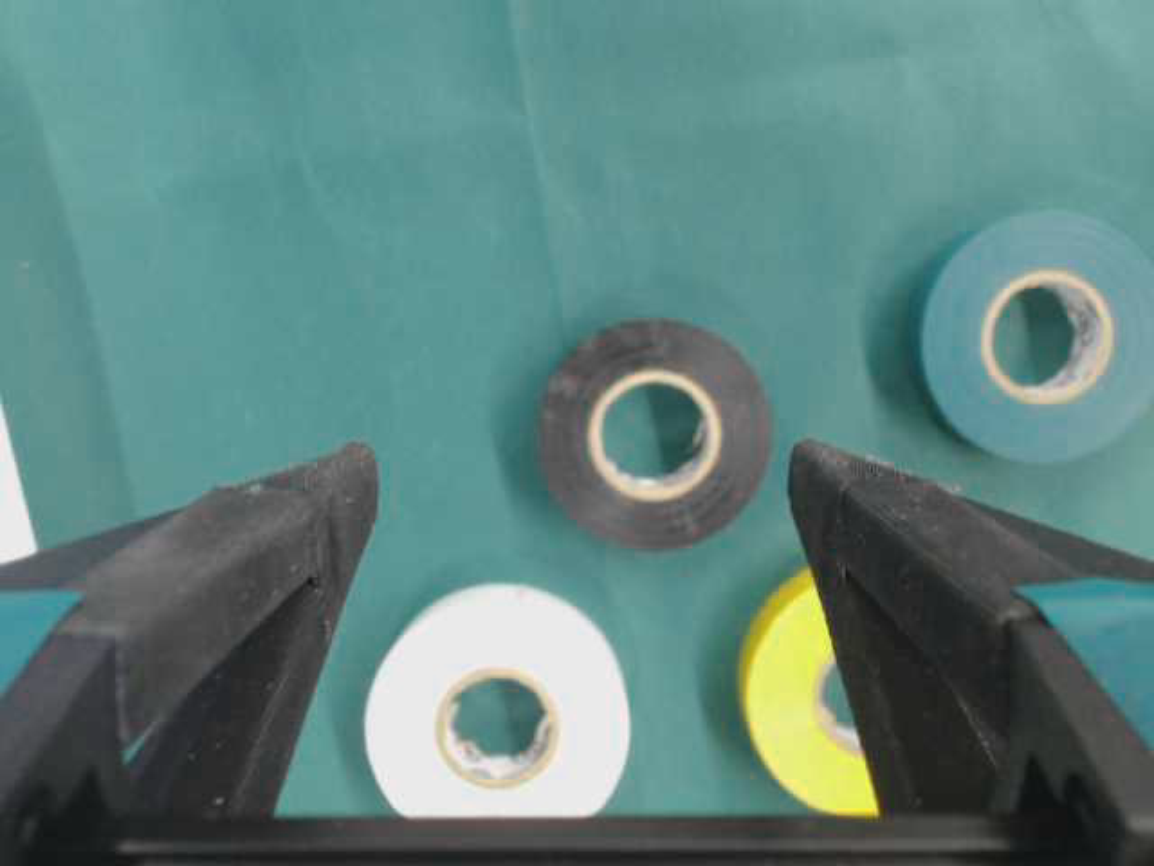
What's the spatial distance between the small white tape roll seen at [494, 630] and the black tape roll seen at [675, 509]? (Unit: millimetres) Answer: 63 mm.
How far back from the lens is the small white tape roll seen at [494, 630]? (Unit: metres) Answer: 0.334 m.
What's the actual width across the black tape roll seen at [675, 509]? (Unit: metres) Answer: 0.066 m.
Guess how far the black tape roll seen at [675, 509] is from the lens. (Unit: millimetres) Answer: 331 mm.
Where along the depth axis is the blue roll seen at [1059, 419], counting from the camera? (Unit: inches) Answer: 13.0 in.
